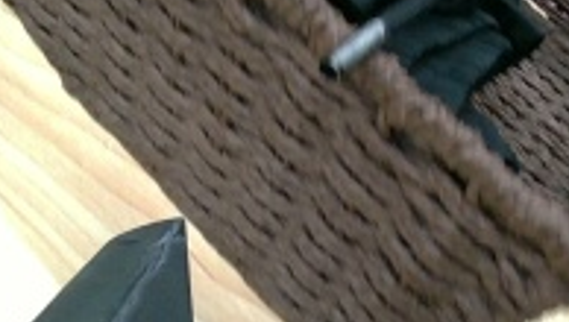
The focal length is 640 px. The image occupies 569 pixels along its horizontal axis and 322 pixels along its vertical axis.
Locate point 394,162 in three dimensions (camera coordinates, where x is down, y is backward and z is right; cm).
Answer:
(0.1, -16.4, 2.9)

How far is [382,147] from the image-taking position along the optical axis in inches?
6.48

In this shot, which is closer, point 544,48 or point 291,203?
point 291,203

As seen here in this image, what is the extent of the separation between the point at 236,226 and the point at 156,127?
48 mm

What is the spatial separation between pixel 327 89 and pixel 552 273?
0.243 feet

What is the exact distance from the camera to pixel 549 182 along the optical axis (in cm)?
30.0

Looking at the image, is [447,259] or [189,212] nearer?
[447,259]

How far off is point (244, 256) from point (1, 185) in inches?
3.70

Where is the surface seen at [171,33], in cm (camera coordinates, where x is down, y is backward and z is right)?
(-4.0, -21.1, -3.5)

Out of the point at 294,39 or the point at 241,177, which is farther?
the point at 241,177

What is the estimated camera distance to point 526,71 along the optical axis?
0.345 meters

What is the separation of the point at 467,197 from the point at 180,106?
11.2 cm

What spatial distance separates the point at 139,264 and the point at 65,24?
0.655ft

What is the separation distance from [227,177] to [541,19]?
0.247 meters

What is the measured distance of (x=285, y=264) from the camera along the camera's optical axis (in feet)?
0.717

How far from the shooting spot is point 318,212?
0.638ft

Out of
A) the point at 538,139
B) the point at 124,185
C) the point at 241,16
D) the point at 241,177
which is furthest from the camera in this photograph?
the point at 538,139

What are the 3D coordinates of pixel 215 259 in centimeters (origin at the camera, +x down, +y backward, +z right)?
(3.8, -24.7, -2.6)

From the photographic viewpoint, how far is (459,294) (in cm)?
16.4

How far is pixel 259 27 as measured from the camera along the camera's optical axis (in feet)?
0.590

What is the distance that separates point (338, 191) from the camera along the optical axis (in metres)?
0.184

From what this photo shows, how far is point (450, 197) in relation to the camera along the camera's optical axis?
0.507ft

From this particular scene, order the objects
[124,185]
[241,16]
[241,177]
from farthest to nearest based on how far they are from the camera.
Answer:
[124,185]
[241,177]
[241,16]
